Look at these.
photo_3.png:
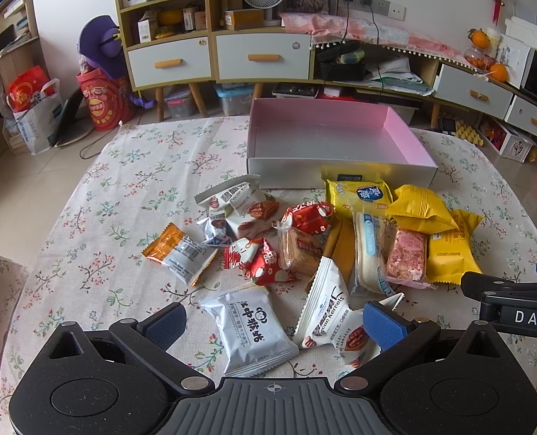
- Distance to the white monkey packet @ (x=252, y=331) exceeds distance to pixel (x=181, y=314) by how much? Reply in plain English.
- Depth difference is 81 mm.
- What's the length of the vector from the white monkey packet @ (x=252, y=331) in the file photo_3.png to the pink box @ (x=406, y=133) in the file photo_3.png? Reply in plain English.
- My estimate is 369 mm.
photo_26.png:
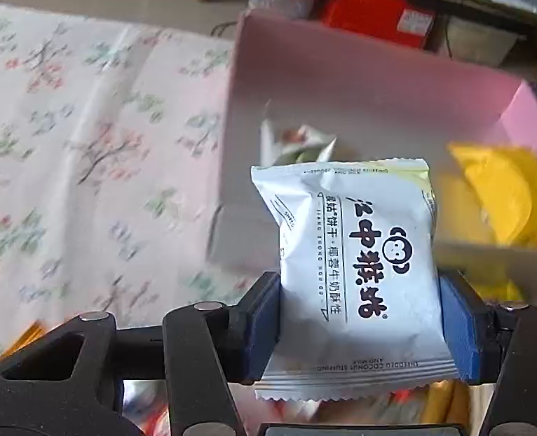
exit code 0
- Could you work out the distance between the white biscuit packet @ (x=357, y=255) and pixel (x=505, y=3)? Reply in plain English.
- They're about 1015 mm apart.
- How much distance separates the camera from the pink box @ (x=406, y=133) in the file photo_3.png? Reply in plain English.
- It's roughly 378 mm from the lens.
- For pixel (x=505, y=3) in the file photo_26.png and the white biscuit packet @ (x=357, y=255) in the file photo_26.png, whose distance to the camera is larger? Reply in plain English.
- I'd go with pixel (x=505, y=3) in the file photo_26.png.
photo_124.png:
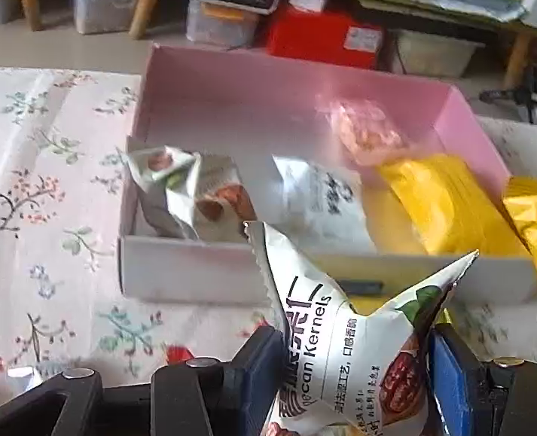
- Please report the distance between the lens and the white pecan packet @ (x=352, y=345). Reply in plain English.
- The white pecan packet @ (x=352, y=345) sits about 129 mm away.
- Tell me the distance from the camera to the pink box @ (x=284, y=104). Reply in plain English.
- 429 mm from the camera.
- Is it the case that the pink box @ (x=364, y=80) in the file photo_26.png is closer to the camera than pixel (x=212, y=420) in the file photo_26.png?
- no
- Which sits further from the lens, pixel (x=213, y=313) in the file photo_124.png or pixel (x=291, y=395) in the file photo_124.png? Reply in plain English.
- pixel (x=213, y=313) in the file photo_124.png
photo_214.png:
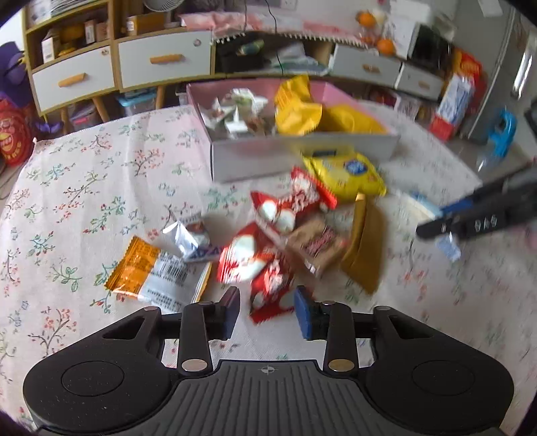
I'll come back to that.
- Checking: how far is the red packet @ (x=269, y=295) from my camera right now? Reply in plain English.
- 148 mm from the camera.
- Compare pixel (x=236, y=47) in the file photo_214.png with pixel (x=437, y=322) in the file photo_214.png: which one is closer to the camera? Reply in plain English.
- Pixel (x=437, y=322) in the file photo_214.png sits closer.
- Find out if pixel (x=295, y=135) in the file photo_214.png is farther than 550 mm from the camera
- no
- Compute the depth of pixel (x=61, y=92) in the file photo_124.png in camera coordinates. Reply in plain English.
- Estimated at 403 mm.
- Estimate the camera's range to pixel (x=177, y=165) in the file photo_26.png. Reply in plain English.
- Close to 315 mm.
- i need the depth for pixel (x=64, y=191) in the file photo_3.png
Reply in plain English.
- Looks like 877 mm.
